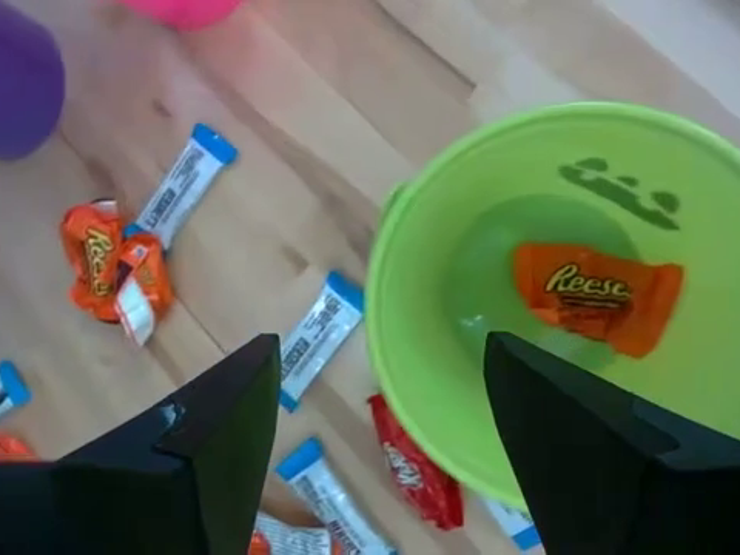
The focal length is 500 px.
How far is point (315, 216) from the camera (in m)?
0.32
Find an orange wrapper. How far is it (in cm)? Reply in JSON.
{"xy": [602, 295], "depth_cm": 25.2}
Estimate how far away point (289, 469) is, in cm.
31.9
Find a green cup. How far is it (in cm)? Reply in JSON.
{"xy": [608, 176], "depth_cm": 22.1}
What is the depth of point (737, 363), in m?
0.18
